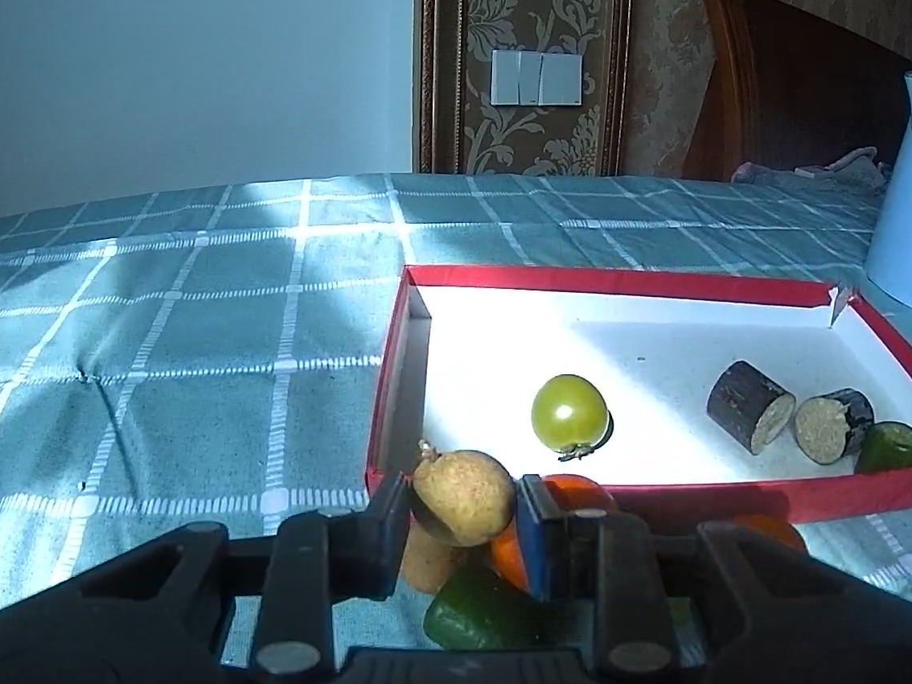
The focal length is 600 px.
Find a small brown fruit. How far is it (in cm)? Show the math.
Location: (466, 496)
Opposite edges: (434, 518), (499, 462)
Span in pixels = sqrt((499 - 434)^2 + (518 - 462)^2) = 86 px
Actual span: about 2.1 cm
Depth = focal length * actual span / span in pixels = 600 * 2.1 / 86 = 14.7 cm
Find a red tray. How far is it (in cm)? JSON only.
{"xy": [884, 499], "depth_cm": 22.1}
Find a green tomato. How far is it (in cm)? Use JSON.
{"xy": [568, 412], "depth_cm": 25.5}
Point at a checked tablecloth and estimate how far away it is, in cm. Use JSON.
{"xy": [160, 346], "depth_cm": 33.6}
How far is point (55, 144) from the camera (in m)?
0.675
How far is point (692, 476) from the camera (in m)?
0.260
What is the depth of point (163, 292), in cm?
40.1
